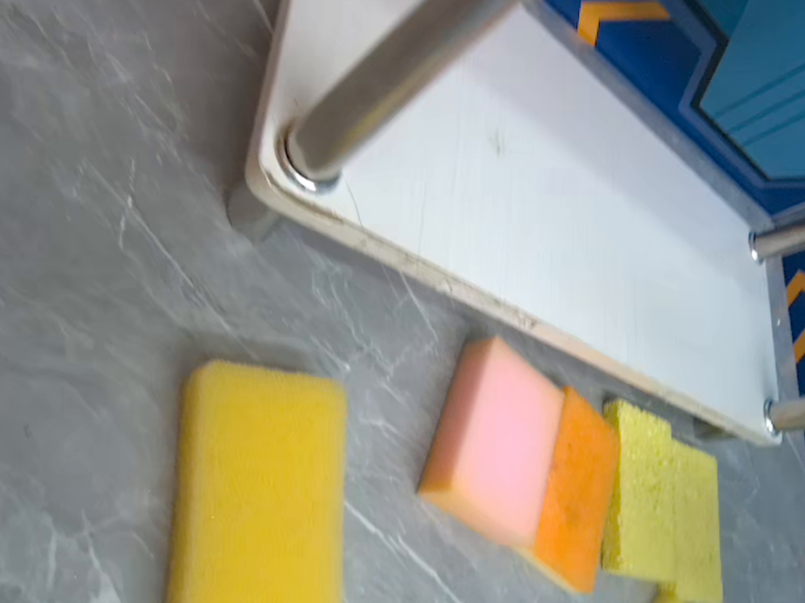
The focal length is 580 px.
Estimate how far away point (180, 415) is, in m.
0.26
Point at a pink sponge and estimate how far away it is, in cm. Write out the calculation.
Pixel: (492, 446)
Edges: (472, 527), (524, 360)
Apparent size = √((524 - 472)² + (527 - 360)²) = 175 px
Actual size ≈ 10.1 cm
Distance from the camera = focal length · actual size / apparent size = 580 · 10.1 / 175 = 33.5 cm
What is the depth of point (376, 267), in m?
0.34
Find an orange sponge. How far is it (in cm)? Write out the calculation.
Pixel: (562, 551)
Edges: (553, 580), (599, 415)
Apparent size = √((599 - 553)² + (580 - 415)²) = 171 px
Actual size ≈ 11.5 cm
Distance from the camera = focal length · actual size / apparent size = 580 · 11.5 / 171 = 39.0 cm
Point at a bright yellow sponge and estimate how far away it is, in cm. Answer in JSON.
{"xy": [637, 551], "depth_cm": 43.5}
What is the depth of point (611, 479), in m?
0.42
